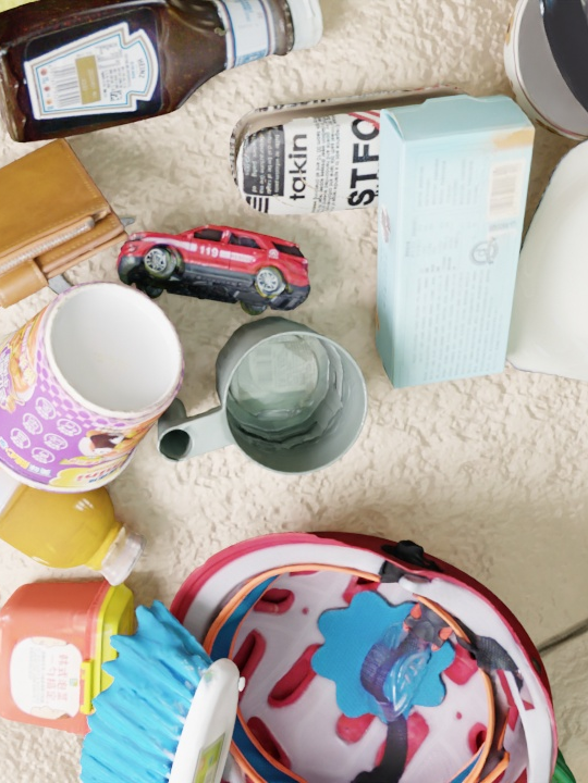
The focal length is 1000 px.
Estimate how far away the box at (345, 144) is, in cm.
62.5
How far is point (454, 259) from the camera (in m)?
0.576
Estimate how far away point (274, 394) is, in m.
0.570
